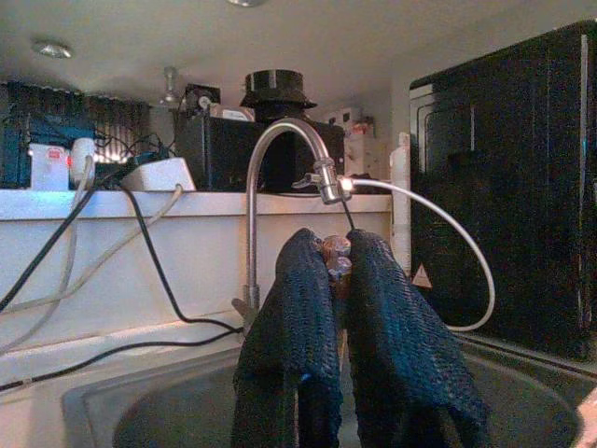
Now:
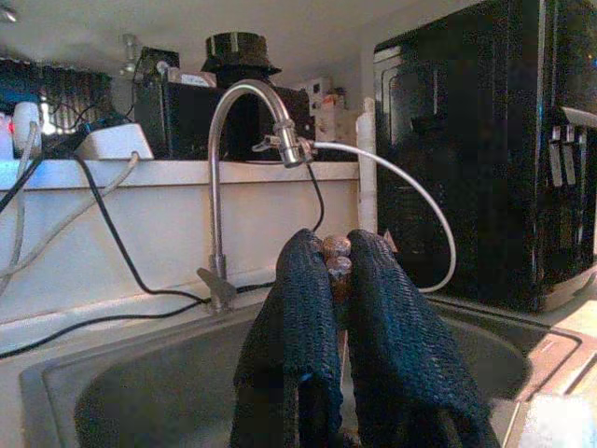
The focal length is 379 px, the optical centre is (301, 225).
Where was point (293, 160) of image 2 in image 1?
[332, 197]
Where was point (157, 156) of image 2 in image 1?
[198, 188]
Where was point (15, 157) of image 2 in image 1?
[70, 188]
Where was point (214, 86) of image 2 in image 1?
[252, 120]
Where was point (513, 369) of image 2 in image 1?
[560, 422]
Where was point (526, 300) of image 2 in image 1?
[573, 345]
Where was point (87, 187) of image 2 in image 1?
[133, 216]
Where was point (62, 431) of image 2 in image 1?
out of view
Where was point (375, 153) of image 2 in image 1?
[410, 189]
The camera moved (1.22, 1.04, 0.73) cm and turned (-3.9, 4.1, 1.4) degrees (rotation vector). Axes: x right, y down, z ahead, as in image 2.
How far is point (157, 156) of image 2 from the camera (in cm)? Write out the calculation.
Same point in image 1: (198, 188)
Lens distortion: small
Corrected for the turn = (198, 188) rotated by (3.9, -4.1, -1.4) degrees = (166, 164)
Shift in x = 166 - 157 = 9 px, too small to triangulate
Depth by eye ≈ 67.7 cm
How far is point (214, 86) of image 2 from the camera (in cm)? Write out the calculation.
Same point in image 1: (252, 120)
Lens distortion: small
Corrected for the turn = (252, 120) rotated by (3.9, -4.1, -1.4) degrees = (220, 92)
Shift in x = 220 - 214 = 6 px, too small to triangulate
Depth by eye ≈ 71.5 cm
